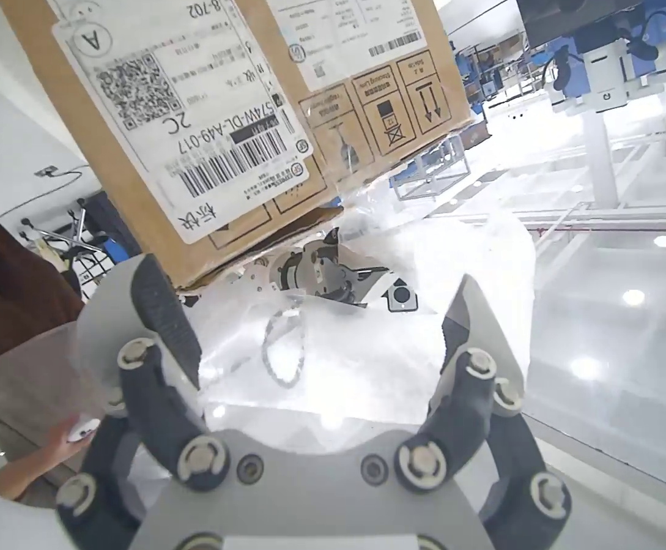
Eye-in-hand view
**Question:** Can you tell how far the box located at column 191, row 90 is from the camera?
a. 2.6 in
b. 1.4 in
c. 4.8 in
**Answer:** c.

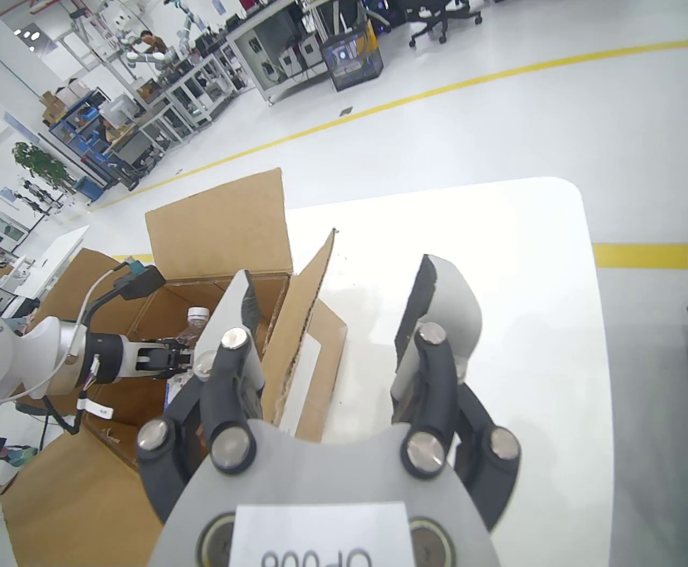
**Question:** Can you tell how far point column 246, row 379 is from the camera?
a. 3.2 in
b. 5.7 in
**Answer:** a.

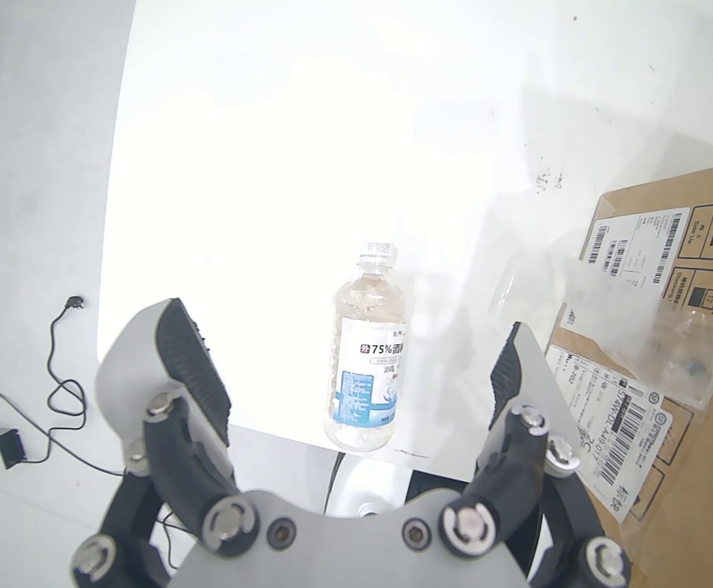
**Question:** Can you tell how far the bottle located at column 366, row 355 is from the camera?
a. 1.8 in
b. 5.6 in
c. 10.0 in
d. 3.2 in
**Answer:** c.

